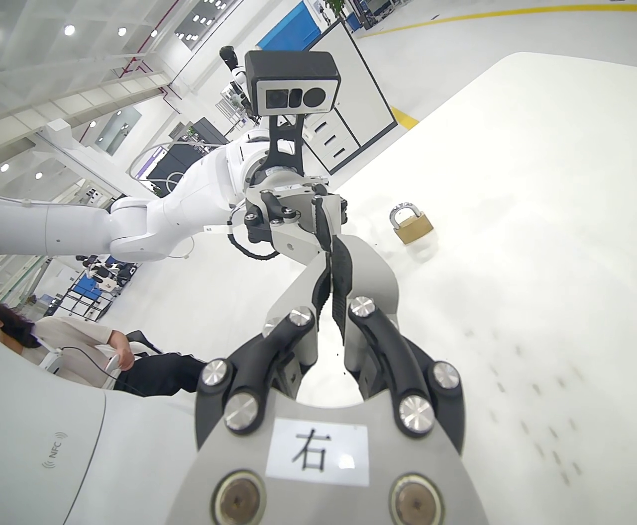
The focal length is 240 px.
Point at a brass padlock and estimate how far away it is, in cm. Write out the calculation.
Location: (414, 226)
Opposite edges: (394, 231), (421, 213)
Size in the image = √((421 - 394)² + (231 - 213)²) = 32 px
Actual size ≈ 4.0 cm
Distance = focal length · actual size / size in the image = 240 · 4.0 / 32 = 30.0 cm
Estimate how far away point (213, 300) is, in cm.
261.8
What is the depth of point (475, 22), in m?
2.43
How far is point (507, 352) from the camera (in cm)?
19.6
